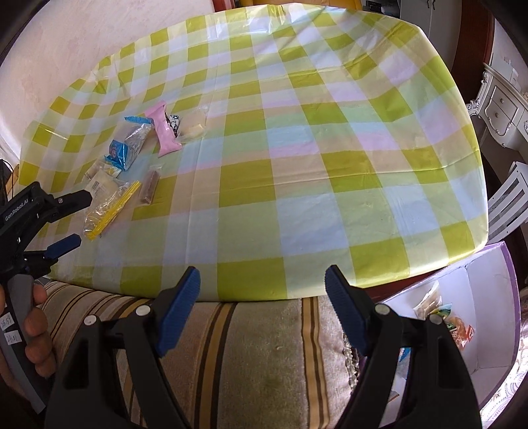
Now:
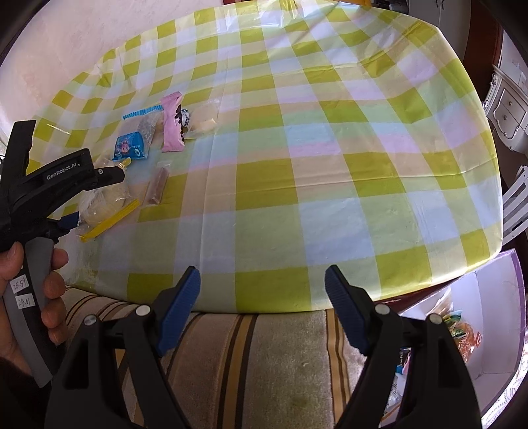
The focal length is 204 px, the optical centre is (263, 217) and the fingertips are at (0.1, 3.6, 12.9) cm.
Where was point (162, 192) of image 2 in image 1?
[153, 193]
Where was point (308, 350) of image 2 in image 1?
[282, 335]
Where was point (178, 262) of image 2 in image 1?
[167, 255]
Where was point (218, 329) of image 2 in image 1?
[199, 315]
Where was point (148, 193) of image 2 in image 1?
[140, 193]
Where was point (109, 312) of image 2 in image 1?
[102, 305]
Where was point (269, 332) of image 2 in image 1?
[246, 317]
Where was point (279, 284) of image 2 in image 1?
[256, 273]
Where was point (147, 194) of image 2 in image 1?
[140, 195]
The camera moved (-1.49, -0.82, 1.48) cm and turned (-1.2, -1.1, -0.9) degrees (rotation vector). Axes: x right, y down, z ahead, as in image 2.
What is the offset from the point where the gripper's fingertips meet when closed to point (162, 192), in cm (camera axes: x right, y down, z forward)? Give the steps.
In image 1: (153, 193)
Lens distortion: too large to triangulate
Depth by eye: about 20.4 cm
Right of the camera: about -11.1 cm
Down from the camera: about -2.7 cm
From the fingertips = (right, down, depth) - fingertips = (-11.1, -2.7, 20.4) - (0.1, 3.6, 12.9) = (-11.2, -6.3, 7.5) cm
Between the fingers? no
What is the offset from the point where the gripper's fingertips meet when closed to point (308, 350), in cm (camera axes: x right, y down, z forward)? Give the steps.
In image 1: (282, 335)
Lens distortion: too large to triangulate
Depth by eye: about 11.0 cm
Right of the camera: about 3.0 cm
Down from the camera: about 8.7 cm
From the fingertips = (right, down, depth) - fingertips = (3.0, 8.7, 11.0) - (0.1, 3.6, 12.9) = (2.9, 5.1, -1.9) cm
Between the fingers? no
